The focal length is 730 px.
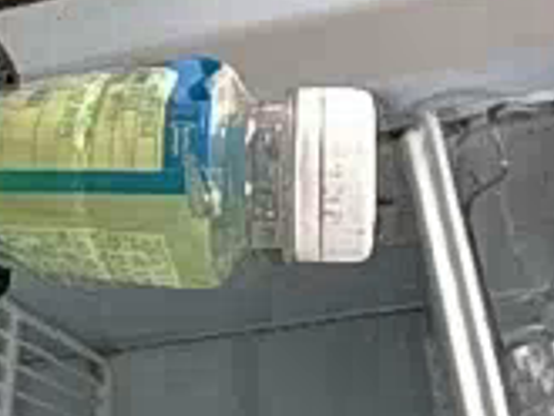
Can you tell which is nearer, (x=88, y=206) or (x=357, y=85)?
(x=88, y=206)

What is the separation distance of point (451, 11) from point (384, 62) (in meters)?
0.036

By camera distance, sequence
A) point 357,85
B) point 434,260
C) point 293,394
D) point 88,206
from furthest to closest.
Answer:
1. point 293,394
2. point 357,85
3. point 434,260
4. point 88,206

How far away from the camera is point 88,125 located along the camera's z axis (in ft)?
0.484

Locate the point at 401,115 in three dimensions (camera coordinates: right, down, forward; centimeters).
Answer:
(5.7, -4.3, 33.7)

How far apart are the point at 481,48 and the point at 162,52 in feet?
0.423

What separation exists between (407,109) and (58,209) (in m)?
0.217

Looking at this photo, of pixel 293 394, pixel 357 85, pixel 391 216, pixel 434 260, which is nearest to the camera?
pixel 434 260

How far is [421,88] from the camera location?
319 mm

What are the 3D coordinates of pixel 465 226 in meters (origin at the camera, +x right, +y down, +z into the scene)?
(0.071, 0.007, 0.281)

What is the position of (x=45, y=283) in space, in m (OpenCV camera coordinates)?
(-0.156, 0.050, 0.487)

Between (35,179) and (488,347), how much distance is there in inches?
6.87

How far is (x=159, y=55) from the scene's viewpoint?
0.283 m

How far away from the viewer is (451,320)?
264 millimetres

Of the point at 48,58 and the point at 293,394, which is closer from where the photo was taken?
the point at 48,58

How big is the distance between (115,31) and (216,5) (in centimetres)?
4.2

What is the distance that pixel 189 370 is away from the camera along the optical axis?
24.92 inches

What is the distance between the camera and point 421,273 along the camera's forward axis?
0.526 meters

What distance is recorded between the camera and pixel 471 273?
10.68 inches

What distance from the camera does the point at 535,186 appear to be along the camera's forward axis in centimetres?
41.1

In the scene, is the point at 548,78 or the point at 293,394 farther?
the point at 293,394

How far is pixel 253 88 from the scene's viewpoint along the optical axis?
0.309 metres

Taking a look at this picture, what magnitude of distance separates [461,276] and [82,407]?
16.86 inches
